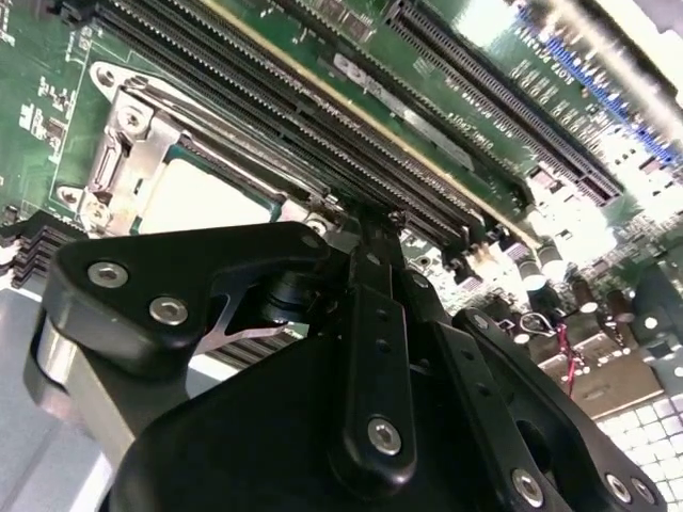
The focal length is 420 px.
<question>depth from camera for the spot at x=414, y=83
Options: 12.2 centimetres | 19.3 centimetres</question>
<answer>12.2 centimetres</answer>
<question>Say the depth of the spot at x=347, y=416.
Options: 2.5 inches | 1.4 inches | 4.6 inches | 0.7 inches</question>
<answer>2.5 inches</answer>
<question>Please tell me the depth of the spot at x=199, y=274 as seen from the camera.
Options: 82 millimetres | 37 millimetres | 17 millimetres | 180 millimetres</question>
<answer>82 millimetres</answer>
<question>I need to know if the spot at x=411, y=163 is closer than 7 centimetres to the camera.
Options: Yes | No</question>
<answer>No</answer>
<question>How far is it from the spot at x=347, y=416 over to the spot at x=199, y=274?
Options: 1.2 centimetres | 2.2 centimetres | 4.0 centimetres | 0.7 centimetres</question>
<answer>4.0 centimetres</answer>
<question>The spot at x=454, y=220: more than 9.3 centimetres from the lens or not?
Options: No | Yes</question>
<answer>Yes</answer>
